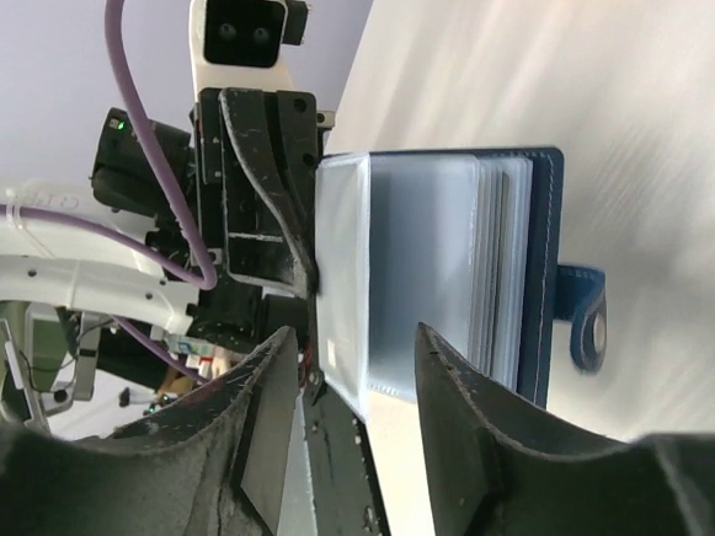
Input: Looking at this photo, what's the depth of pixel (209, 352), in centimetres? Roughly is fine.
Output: It's roughly 99 cm from the lens.
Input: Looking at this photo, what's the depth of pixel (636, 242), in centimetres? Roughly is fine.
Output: It's roughly 19 cm from the lens.
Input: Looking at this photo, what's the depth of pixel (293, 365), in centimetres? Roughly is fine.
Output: It's roughly 14 cm from the lens.
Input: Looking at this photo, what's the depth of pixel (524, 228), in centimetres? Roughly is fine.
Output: It's roughly 15 cm from the lens.
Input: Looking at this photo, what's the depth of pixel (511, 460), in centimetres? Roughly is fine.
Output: It's roughly 6 cm from the lens.
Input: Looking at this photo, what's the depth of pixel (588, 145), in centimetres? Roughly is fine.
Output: It's roughly 23 cm from the lens.
